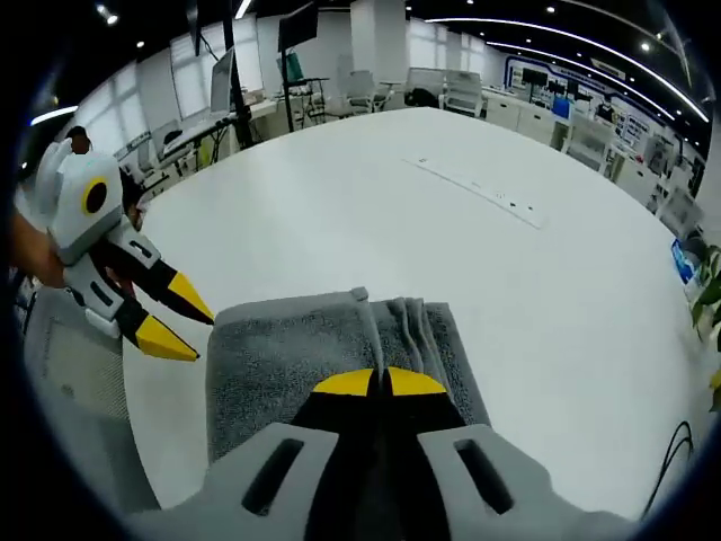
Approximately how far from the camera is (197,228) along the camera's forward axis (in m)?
0.324

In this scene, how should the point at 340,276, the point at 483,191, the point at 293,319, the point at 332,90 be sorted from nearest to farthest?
the point at 293,319 < the point at 340,276 < the point at 483,191 < the point at 332,90

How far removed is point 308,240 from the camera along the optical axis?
27.9 centimetres

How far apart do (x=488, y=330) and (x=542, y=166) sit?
523 millimetres

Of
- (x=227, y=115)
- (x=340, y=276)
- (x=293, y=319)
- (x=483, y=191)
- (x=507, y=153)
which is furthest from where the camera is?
(x=227, y=115)

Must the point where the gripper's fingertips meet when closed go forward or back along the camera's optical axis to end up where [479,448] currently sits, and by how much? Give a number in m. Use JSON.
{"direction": "back", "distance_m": 0.080}

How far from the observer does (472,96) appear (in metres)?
1.974

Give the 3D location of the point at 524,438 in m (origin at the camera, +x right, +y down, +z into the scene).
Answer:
(0.115, 0.133, 0.116)

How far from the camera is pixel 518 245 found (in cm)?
26.0

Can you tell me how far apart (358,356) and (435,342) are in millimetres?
51

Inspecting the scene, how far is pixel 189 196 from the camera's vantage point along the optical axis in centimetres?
42.2

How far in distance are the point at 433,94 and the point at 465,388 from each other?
2.844 metres

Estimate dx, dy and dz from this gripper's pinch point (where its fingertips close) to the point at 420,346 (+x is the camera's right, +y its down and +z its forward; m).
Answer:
(0.019, -0.003, 0.015)

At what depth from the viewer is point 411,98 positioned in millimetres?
2046

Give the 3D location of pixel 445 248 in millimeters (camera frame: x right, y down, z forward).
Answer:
(82, -17, 259)

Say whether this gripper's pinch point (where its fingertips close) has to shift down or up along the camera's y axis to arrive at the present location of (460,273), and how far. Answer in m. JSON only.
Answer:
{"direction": "up", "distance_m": 0.046}

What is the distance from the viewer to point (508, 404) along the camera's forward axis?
5.50 inches

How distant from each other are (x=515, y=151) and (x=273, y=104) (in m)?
2.043

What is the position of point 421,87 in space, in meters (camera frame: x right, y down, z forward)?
(0.558, -2.011, 2.134)

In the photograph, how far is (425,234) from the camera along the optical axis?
277 mm

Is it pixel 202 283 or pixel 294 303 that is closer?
pixel 294 303

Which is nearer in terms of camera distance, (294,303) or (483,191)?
(294,303)

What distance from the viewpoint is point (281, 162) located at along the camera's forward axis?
0.475 meters

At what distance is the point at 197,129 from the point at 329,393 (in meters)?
0.926

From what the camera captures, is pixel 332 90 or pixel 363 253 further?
pixel 332 90

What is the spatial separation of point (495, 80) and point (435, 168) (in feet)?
22.434

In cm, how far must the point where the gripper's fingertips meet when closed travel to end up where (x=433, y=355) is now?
2.9
